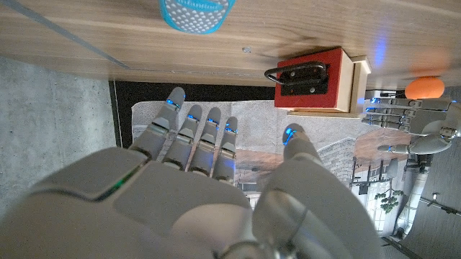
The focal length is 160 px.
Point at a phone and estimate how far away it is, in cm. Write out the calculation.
Pixel: (197, 14)
Opposite edges: (162, 17), (225, 17)
Size in pixels = 225 − 162 = 63 px
Actual size ≈ 4.8 cm
Distance = focal length × actual size / size in pixels = 160 × 4.8 / 63 = 12.2 cm
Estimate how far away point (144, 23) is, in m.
0.196
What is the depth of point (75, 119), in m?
0.560
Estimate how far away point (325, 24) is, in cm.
19.3
